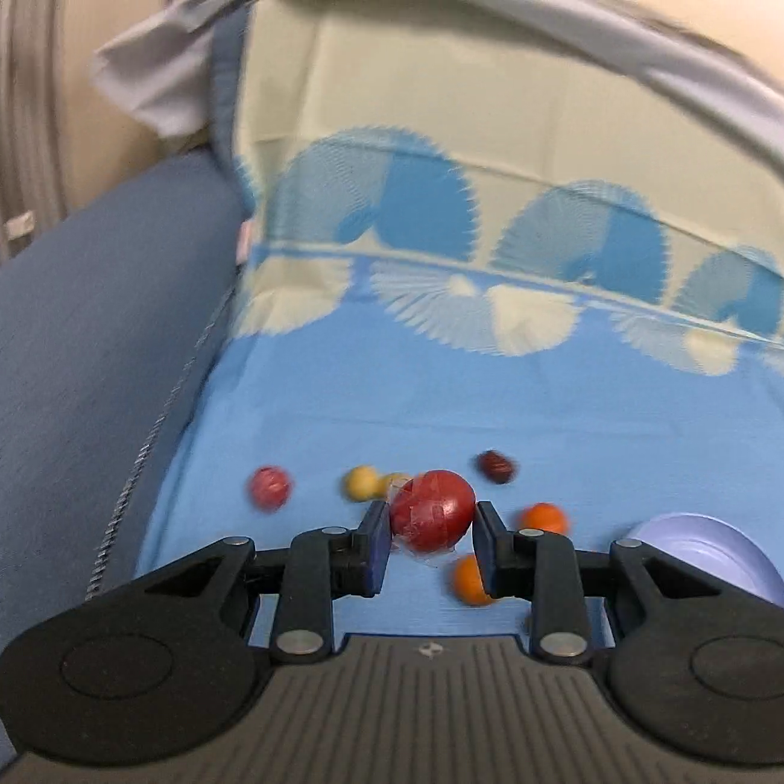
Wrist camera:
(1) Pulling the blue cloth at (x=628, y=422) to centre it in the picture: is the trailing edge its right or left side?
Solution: Right.
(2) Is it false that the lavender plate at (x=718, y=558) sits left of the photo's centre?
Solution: Yes.
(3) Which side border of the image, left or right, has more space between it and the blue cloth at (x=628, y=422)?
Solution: Left.
